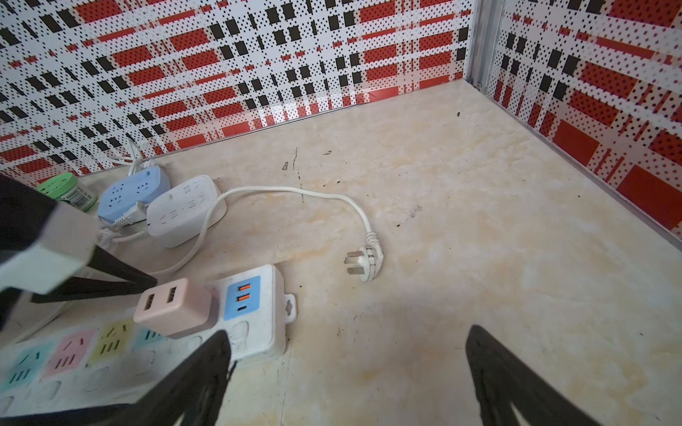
the white power strip at pixel [178, 210] lateral displacement from the gripper axis:
Left: 23 centimeters
the pink plug at pixel [173, 305] left or right of hand:
Left
TCP to the white power strip at pixel [178, 210] along tool axis:
24 centimeters
the pink plug at pixel [173, 305] offset from the jaw tips along pointing direction:
7 centimeters
